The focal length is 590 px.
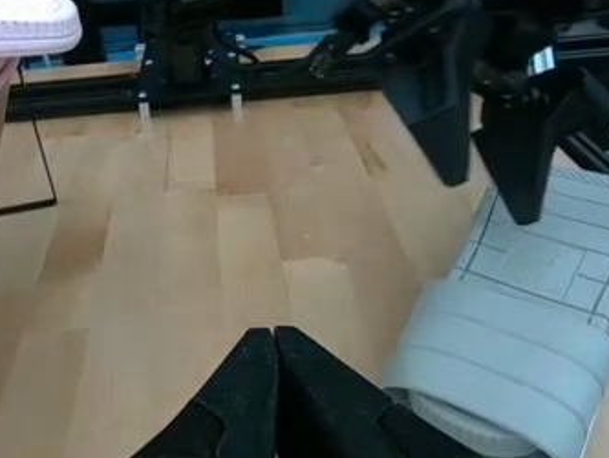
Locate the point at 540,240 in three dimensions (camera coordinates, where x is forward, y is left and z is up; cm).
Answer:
(38.9, -14.2, -0.8)

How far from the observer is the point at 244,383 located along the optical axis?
0.258 ft

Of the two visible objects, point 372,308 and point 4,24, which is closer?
point 4,24

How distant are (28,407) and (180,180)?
10.85 inches

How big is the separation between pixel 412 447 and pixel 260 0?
0.912 meters

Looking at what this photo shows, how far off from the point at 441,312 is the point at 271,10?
2.281 ft

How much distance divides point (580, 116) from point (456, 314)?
14.0cm

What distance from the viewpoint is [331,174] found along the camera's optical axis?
566mm

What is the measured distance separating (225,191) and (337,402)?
0.477 m

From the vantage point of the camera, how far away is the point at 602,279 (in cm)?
35.9

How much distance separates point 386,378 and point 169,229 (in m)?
0.244

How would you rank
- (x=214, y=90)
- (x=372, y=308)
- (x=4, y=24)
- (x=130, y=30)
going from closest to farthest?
(x=4, y=24), (x=372, y=308), (x=214, y=90), (x=130, y=30)

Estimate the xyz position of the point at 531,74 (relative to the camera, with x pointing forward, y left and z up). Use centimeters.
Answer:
(36.8, -12.8, 8.9)

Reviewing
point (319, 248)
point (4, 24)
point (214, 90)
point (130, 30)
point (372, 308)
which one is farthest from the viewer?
point (130, 30)

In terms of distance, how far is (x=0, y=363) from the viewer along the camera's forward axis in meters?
0.363

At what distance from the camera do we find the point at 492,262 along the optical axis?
14.73 inches

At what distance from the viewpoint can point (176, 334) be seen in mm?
392

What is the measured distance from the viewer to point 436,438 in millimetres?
67

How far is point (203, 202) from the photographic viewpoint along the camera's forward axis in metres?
0.525

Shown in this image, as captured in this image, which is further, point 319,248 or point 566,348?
point 319,248

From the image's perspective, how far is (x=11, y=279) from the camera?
43.2cm

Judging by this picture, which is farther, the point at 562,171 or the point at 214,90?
the point at 214,90

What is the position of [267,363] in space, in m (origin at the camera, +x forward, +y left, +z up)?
(0.087, 0.006, -0.020)
